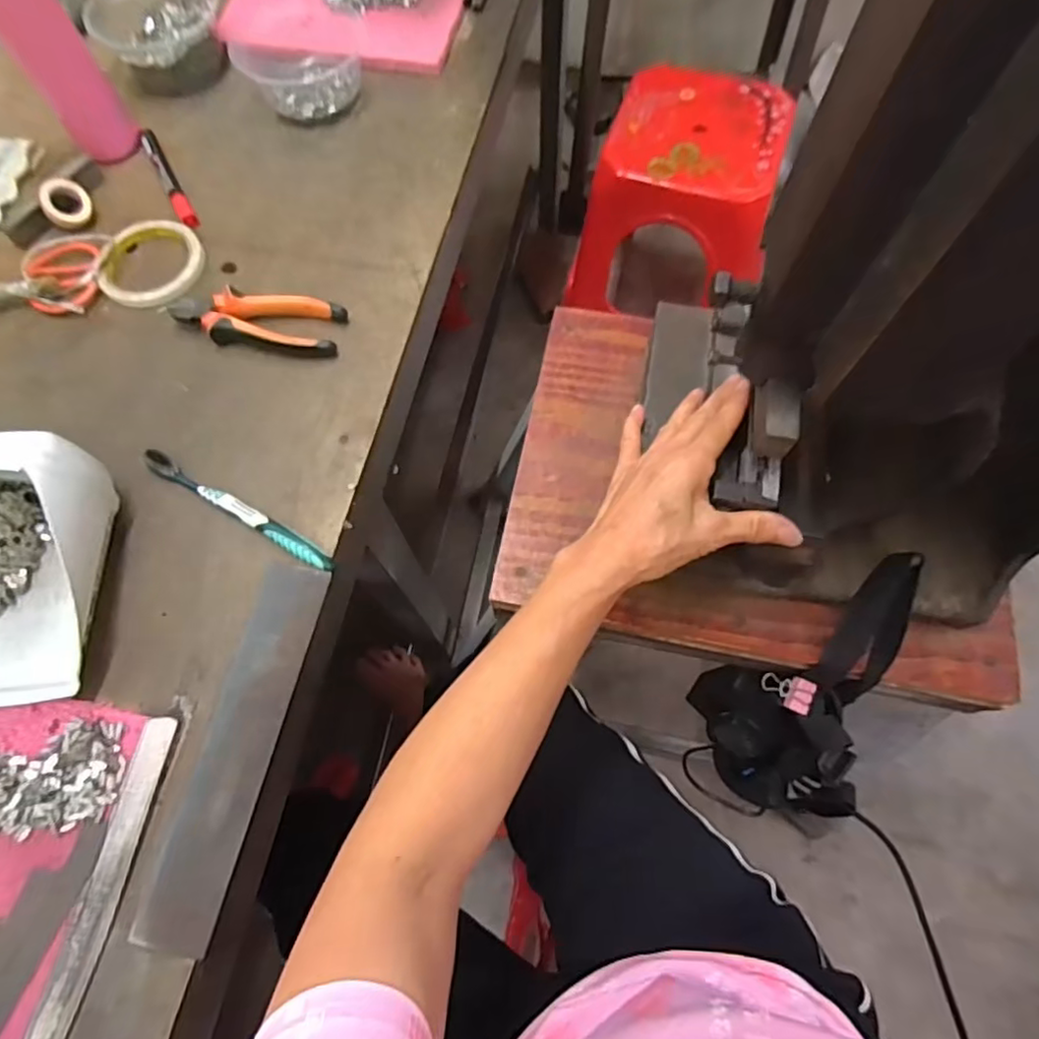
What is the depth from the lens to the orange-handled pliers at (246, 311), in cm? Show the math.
Opposite edges: (177, 302), (346, 323)
Actual size across the view ≈ 15.0 cm
Size in pixels = √((346 − 177)² + (323 − 302)²) = 170 px
Focal length ≈ 610 px
Depth = focal length × actual size / size in pixels = 610 × 15.0 / 170 = 53.8 cm
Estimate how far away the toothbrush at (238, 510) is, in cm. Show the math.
Opposite edges: (143, 453), (333, 568)
Actual size across the view ≈ 17.2 cm
Size in pixels = √((333 − 143)² + (568 − 453)²) = 222 px
Depth = focal length × actual size / size in pixels = 610 × 17.2 / 222 = 47.3 cm
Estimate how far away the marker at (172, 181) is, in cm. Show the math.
Opposite edges: (142, 131), (194, 229)
Actual size across the view ≈ 11.1 cm
Size in pixels = √((194 − 142)² + (229 − 131)²) = 111 px
Depth = focal length × actual size / size in pixels = 610 × 11.1 / 111 = 61.0 cm
